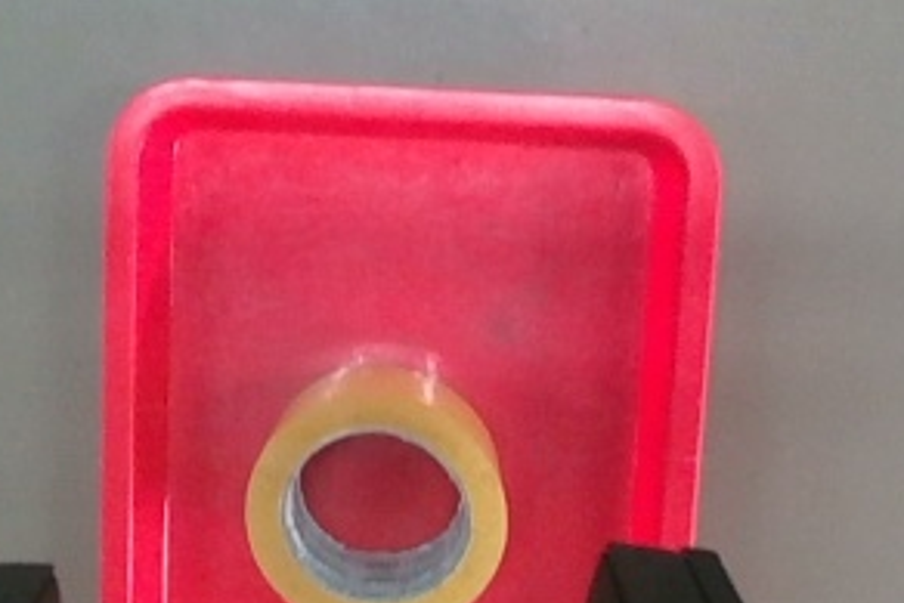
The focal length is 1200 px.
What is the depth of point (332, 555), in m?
0.550
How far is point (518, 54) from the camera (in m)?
0.543
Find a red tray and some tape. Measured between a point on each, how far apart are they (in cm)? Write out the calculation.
Red tray: pixel (506, 242), depth ≈ 55.0 cm
Tape: pixel (369, 595), depth ≈ 52.8 cm
Offset across the image ≈ 16.7 cm
Depth offset = 55.0 - 52.8 = 2.2 cm
Straight-line distance = √(offset across the image² + depth offset²) = √(16.7² + 2.2²) = 16.8 cm
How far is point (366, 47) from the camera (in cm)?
54.5
